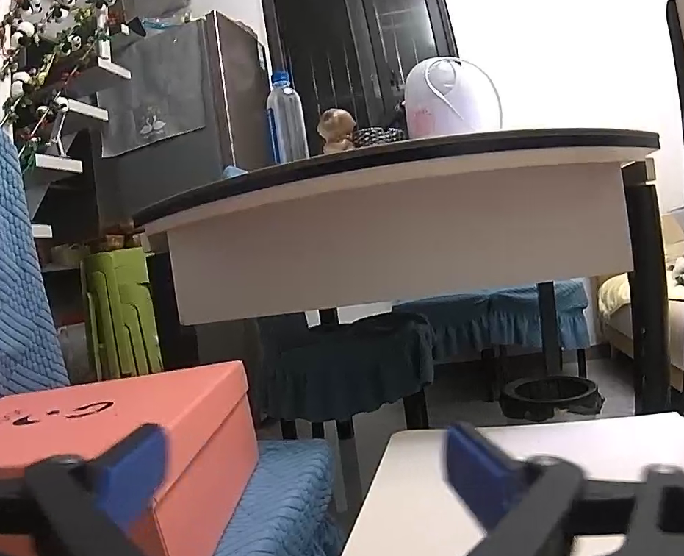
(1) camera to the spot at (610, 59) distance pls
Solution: 2.216 m.
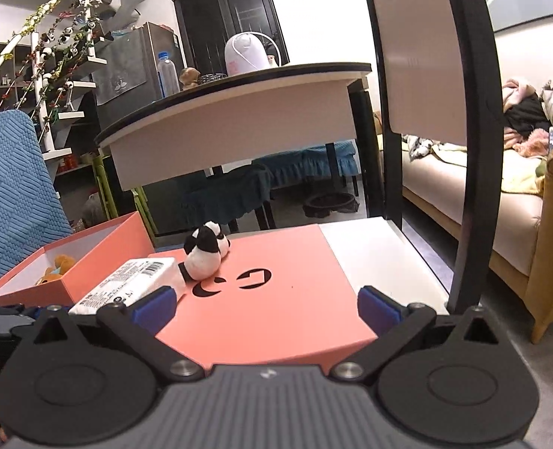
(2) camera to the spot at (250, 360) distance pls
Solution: 0.228 m.
